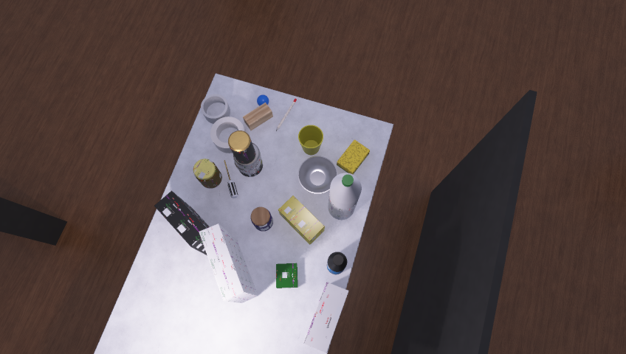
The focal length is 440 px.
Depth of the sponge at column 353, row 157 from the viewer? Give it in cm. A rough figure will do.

146 cm

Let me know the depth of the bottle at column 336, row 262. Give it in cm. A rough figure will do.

124 cm

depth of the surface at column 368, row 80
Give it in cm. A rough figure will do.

228 cm

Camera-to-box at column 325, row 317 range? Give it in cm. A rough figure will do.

114 cm

